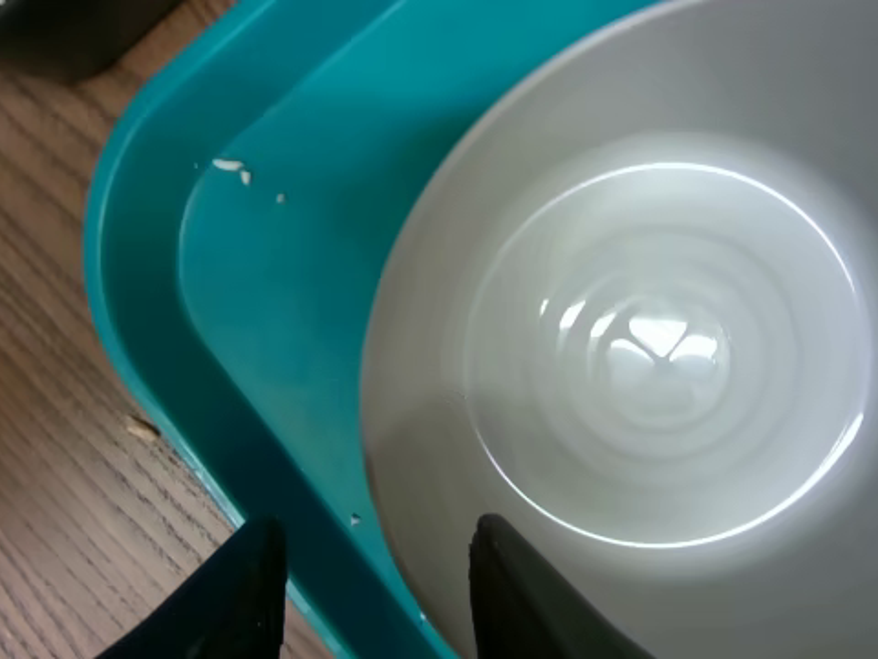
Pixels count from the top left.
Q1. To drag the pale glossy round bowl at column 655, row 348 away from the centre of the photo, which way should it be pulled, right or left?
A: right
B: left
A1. A

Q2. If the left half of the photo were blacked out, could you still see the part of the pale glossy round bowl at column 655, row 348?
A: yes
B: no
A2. A

